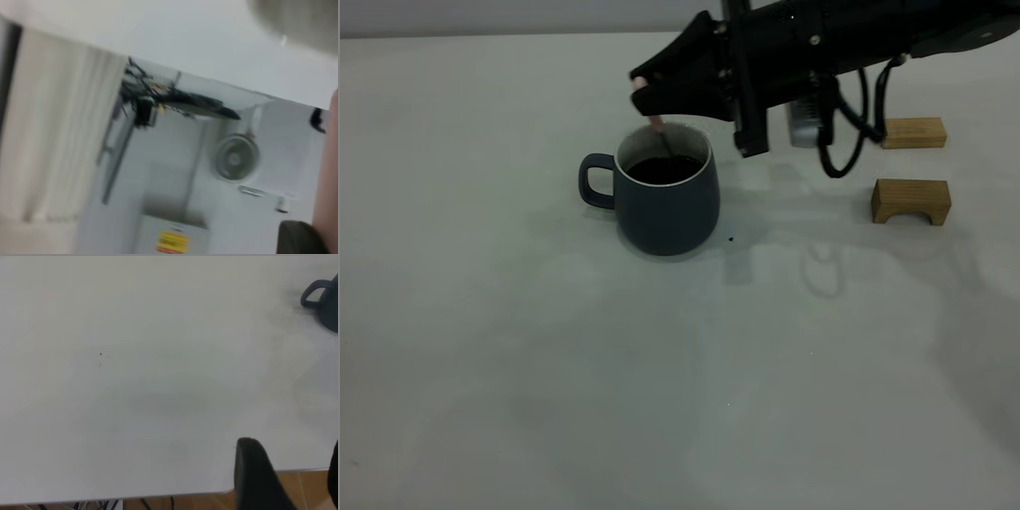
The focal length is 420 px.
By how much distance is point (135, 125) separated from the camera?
7.575ft

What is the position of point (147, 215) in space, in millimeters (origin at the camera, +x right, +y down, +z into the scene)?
(-161, 665, 3139)

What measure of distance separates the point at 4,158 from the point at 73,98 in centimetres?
15.9

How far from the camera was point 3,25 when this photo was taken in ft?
2.230

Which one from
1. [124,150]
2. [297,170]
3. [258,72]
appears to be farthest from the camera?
[297,170]

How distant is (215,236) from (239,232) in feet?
0.604

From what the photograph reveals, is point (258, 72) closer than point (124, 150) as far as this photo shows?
Yes

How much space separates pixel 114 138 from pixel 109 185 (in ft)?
1.008

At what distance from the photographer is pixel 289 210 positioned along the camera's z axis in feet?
10.223

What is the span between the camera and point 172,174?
10.300ft

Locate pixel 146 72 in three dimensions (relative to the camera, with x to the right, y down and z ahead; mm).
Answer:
(-71, -172, 1342)

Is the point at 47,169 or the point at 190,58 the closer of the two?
the point at 190,58

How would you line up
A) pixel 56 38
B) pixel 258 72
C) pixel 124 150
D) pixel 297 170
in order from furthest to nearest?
1. pixel 297 170
2. pixel 124 150
3. pixel 56 38
4. pixel 258 72

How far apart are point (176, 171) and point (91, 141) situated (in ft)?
7.739

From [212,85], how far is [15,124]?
668 millimetres

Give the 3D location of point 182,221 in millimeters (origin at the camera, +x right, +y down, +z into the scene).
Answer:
(104, 709, 3154)

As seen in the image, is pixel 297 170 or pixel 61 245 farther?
pixel 297 170

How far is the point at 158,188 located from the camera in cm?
314.3

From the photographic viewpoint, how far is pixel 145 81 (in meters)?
1.537

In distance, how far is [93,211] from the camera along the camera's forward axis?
313.7cm

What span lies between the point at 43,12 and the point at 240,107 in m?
1.078

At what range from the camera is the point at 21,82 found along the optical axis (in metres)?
0.721

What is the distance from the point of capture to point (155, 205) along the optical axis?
3.150 metres
